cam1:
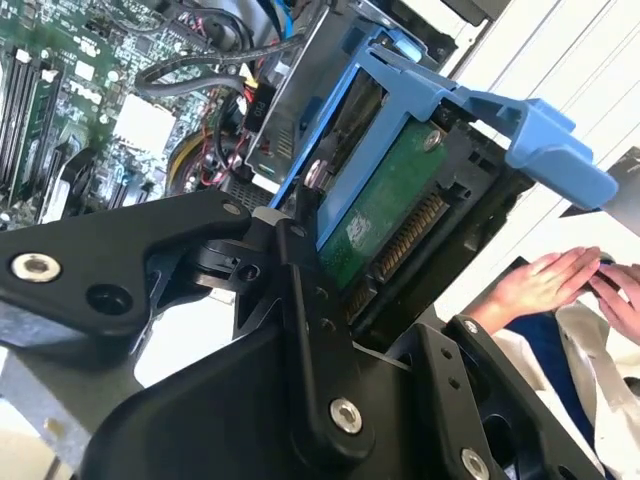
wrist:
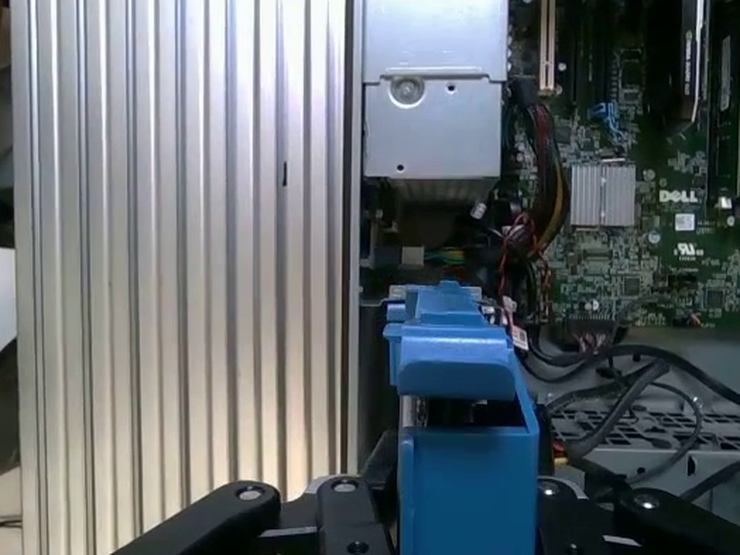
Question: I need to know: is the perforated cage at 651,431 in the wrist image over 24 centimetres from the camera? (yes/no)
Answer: yes

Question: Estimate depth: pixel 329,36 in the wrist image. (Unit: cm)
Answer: Maybe 42.6 centimetres.

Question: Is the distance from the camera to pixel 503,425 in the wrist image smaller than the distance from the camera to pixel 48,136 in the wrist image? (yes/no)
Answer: yes

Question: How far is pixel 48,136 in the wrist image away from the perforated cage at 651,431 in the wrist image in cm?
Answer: About 48.8 centimetres.

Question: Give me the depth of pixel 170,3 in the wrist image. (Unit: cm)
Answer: Close to 43.5 centimetres.

